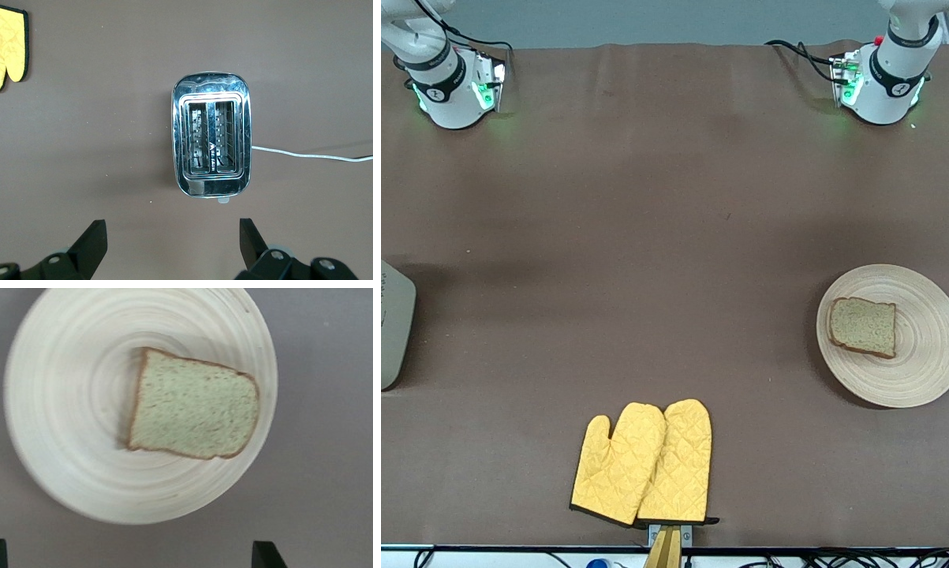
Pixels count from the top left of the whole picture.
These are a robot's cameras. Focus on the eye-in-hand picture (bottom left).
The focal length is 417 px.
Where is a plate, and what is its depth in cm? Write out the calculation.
Pixel: (66, 382)
Opposite edges: (3, 386), (276, 386)
Span in pixels = 276 - 3 = 273 px
Actual span ≈ 30.5 cm
Depth = focal length * actual span / span in pixels = 417 * 30.5 / 273 = 46.6 cm
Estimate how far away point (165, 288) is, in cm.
44.6
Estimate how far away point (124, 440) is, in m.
0.48
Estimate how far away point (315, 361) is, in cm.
54.6
